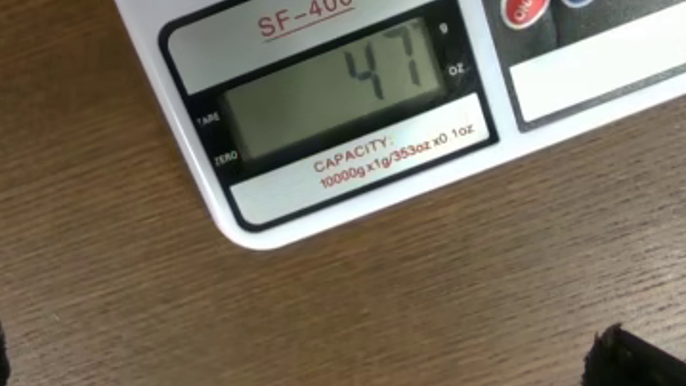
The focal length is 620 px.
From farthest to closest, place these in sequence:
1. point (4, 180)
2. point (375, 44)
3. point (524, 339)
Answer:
point (524, 339) → point (4, 180) → point (375, 44)

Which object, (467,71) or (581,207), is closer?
(467,71)

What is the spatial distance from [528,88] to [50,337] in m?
0.149

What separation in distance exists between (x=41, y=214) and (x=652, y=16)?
0.551ft

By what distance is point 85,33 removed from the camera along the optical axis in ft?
0.520

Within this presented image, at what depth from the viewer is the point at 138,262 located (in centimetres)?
17.5

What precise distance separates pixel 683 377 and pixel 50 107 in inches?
6.04

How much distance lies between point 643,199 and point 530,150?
0.045m

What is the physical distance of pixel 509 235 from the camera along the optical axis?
0.181 meters

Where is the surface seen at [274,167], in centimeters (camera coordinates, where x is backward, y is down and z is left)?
(-15.4, -0.7, 1.7)

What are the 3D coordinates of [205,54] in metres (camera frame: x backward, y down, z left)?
(-0.142, -0.032, 0.032)

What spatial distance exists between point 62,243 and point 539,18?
14.0cm

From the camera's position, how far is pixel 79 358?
180 mm

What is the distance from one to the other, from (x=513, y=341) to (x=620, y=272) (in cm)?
3.7

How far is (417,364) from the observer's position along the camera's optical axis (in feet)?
0.619

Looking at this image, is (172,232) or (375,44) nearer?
(375,44)

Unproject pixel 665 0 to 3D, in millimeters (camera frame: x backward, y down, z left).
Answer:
(-151, -47, -78)

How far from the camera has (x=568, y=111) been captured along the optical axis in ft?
0.519

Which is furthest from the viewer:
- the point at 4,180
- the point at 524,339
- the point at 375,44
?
the point at 524,339

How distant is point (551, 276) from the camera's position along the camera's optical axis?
0.185 metres

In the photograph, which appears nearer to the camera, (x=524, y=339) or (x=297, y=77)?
(x=297, y=77)

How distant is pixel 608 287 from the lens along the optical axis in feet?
0.614

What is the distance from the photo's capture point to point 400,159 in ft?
0.515
